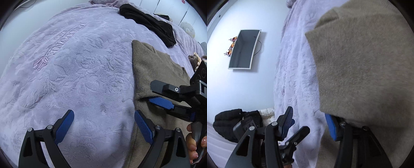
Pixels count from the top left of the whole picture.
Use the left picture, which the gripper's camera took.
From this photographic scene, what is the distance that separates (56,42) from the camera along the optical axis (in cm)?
17.2

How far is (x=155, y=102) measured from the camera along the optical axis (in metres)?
0.138

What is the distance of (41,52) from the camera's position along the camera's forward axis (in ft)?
0.508

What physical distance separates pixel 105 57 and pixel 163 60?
0.193 metres

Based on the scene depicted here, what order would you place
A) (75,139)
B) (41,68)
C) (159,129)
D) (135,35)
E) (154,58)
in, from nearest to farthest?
(159,129) → (75,139) → (41,68) → (154,58) → (135,35)

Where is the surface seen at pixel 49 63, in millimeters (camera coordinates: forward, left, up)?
(145, 123, 55)

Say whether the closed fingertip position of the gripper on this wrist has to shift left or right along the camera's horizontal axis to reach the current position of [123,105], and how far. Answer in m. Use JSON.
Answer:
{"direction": "right", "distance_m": 0.036}

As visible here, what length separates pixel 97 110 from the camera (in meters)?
0.132

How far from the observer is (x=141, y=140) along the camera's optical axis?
0.391ft

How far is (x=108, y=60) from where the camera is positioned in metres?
0.171

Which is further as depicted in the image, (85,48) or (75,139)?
(85,48)

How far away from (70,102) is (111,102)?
0.238 ft

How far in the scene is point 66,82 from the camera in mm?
139

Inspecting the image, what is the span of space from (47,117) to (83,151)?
0.090 metres

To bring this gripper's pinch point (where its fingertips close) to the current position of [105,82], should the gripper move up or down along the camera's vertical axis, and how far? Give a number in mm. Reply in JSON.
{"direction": "up", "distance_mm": 45}

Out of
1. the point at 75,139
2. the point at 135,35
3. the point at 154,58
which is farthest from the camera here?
the point at 135,35

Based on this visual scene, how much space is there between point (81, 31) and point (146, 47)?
0.661ft

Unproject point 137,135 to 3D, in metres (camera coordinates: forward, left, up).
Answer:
(0.125, -0.065, -0.092)

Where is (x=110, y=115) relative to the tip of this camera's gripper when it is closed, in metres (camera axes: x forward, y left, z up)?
(0.001, -0.011, -0.013)

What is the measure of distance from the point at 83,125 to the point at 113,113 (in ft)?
0.184

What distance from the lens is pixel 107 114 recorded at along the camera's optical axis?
132 millimetres

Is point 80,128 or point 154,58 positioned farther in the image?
point 154,58

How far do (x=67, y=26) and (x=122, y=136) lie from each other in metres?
0.369

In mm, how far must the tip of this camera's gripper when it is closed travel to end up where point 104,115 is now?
12

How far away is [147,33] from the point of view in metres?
0.275

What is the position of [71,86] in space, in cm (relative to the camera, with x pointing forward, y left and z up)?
(13.8, 5.9, 0.2)

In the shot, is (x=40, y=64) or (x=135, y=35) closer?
(x=40, y=64)
